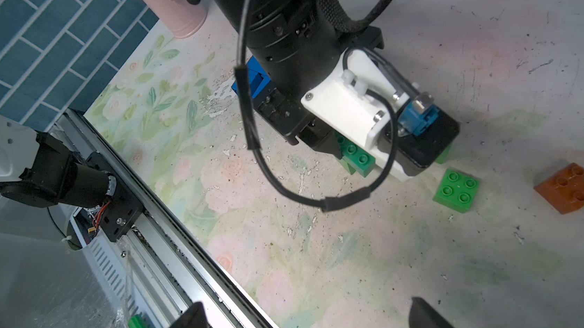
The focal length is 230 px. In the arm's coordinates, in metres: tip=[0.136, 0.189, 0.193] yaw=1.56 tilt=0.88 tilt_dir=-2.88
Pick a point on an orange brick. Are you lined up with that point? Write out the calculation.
Orange brick: pixel (570, 187)
Going straight down, the gripper lands at: (355, 286)
Offset right in the picture ~ 0.199 m
Offset up in the picture ~ 0.081 m
Picture right, in the arm's axes = (cos(yaw), sin(yaw)) = (cos(1.56), sin(1.56)) = (0.011, 1.000)
Picture up, in the arm's axes = (-sin(yaw), cos(yaw)) = (-1.000, 0.011)
Move = offset right * picture right + offset up * picture up = 0.199 * (0.011, 1.000) + 0.081 * (-1.000, 0.011) = (-0.079, 0.200) m
New position = tip + move = (0.136, 0.189) + (-0.079, 0.200) = (0.057, 0.389) m
Length of the move = sqrt((-0.079)**2 + 0.200**2) = 0.215 m
Lined up (within 0.02 m)? 0.215 >= 0.02, so no
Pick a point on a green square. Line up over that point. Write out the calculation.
Green square: pixel (456, 191)
Going straight down, the gripper lands at: (355, 286)
Offset right in the picture ~ 0.110 m
Offset up in the picture ~ 0.086 m
Picture right, in the arm's axes = (cos(yaw), sin(yaw)) = (cos(1.56), sin(1.56)) = (0.011, 1.000)
Picture up, in the arm's axes = (-sin(yaw), cos(yaw)) = (-1.000, 0.011)
Move = offset right * picture right + offset up * picture up = 0.110 * (0.011, 1.000) + 0.086 * (-1.000, 0.011) = (-0.085, 0.111) m
New position = tip + move = (0.136, 0.189) + (-0.085, 0.111) = (0.051, 0.300) m
Length of the move = sqrt((-0.085)**2 + 0.111**2) = 0.140 m
Lined up before moving (within 0.02 m)? 0.140 >= 0.02, so no
